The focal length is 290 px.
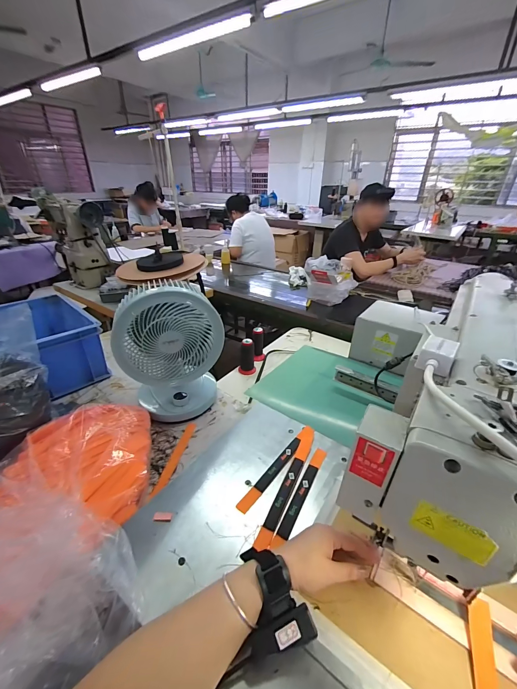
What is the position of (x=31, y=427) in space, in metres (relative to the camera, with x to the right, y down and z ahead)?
(-0.496, 0.182, 0.631)

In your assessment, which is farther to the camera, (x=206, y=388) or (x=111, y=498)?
(x=206, y=388)

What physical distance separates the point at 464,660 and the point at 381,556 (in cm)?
11.5

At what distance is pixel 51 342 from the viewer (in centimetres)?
72.1

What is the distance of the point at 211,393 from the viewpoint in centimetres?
76.4

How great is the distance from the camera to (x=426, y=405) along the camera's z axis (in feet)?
0.99

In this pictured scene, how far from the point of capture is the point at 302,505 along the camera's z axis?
47.5 cm

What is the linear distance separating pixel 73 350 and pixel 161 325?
35.9cm

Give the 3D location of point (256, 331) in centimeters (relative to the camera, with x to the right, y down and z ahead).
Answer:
(-0.6, -4.7, 103.1)

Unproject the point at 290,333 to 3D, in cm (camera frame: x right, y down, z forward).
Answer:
(14.1, -4.7, 126.5)

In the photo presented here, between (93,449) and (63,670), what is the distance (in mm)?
289

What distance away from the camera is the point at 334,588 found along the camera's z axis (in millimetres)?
376

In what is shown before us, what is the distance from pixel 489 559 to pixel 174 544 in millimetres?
384

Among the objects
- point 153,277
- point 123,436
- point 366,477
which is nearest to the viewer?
point 366,477

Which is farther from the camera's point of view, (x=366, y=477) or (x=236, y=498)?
(x=236, y=498)

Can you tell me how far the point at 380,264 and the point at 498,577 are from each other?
1832mm

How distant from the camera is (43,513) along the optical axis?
39.6 centimetres

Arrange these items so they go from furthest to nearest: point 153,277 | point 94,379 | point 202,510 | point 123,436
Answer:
point 153,277 > point 94,379 > point 123,436 > point 202,510

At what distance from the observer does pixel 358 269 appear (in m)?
1.87

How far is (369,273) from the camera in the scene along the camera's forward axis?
1.85 metres

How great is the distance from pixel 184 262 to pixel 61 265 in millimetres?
1714

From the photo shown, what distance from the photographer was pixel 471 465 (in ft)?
0.79

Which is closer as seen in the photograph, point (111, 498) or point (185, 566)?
point (185, 566)
